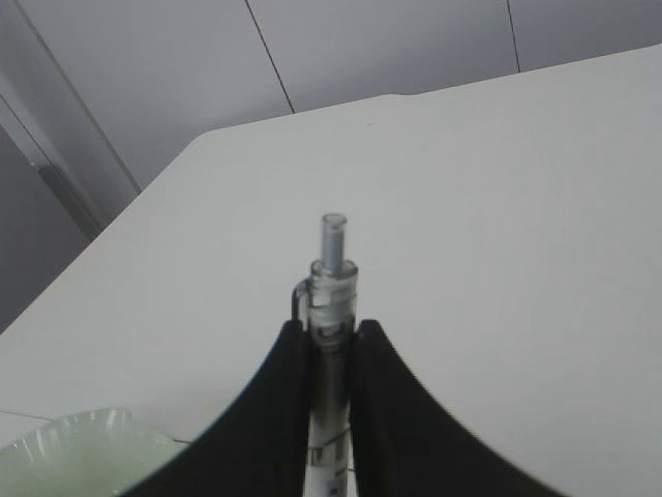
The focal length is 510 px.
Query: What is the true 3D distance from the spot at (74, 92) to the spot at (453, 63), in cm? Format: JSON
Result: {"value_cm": 79.0}
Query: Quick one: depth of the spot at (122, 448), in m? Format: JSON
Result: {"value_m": 0.369}
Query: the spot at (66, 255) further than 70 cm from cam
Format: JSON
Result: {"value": true}
